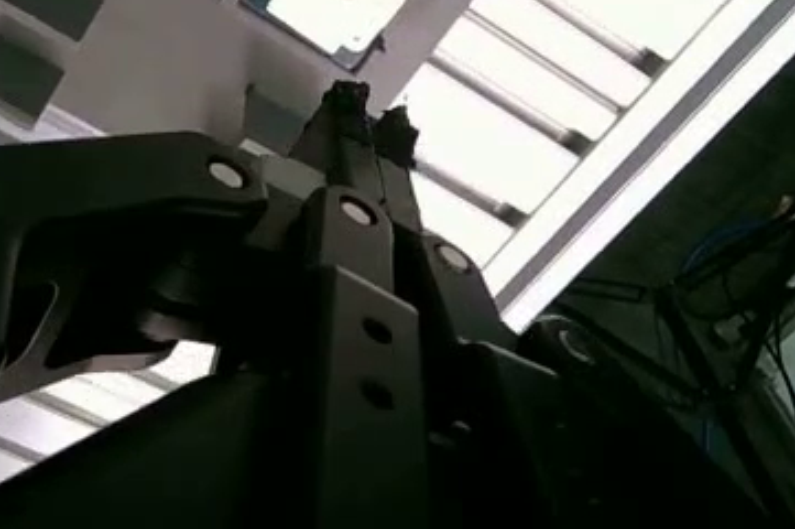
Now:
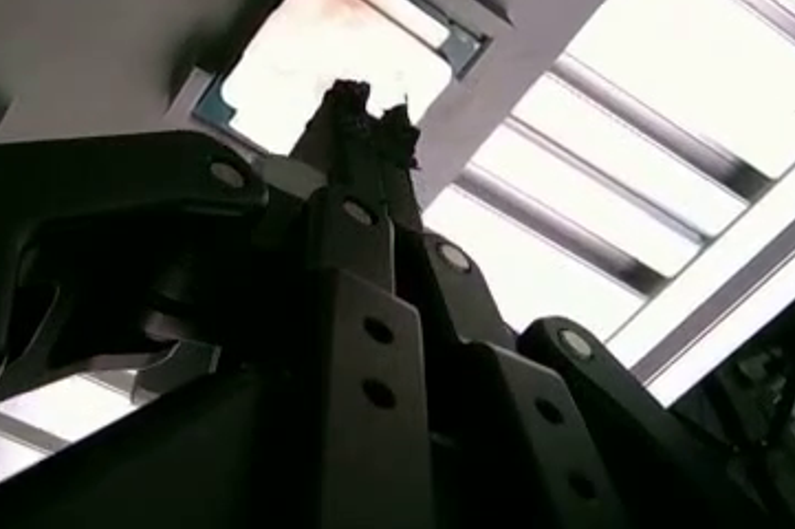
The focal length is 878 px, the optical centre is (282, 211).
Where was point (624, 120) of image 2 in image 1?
[555, 13]
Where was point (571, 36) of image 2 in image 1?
out of view
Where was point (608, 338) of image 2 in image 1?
[550, 193]
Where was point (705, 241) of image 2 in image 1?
[621, 111]
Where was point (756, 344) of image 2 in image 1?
[728, 303]
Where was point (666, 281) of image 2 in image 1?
[592, 144]
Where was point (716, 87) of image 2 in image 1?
out of view
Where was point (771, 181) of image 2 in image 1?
[667, 62]
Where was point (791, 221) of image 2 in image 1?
[684, 94]
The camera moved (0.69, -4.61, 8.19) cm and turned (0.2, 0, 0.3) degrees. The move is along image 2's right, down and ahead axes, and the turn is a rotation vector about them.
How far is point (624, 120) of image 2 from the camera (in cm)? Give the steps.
Same point in image 1: (555, 13)
Lens distortion: small
Corrected for the turn = (555, 13) rotated by (-0.2, 0, -0.3) degrees = (554, 15)
Shift in y = 15 - 120 = -105 px
Pixels from centre = 15 - 211 = -196 px
Depth = (focal length × move down - pixels from centre × move ahead) / shift = (878 × (-4.61) - (-196) × 8.19) / (-105) = (-4047.58 - (-1605.24)) / (-105) = -2442.34 / (-105) = 23.3 cm
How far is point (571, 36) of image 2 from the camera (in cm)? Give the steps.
Same point in image 1: out of view, so can't triangulate
Depth ≈ 21.0 cm
